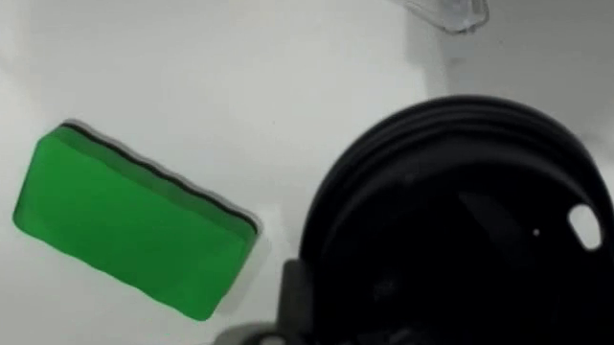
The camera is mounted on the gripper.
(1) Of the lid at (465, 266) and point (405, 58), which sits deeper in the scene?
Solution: point (405, 58)
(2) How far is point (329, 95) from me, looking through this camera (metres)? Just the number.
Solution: 0.302
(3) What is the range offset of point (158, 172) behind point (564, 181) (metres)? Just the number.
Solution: 0.175
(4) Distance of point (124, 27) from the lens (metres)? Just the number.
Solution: 0.305
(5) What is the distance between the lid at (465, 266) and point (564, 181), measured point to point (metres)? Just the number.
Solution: 0.030
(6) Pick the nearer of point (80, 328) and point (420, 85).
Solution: point (420, 85)
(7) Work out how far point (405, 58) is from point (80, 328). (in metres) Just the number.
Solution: 0.226
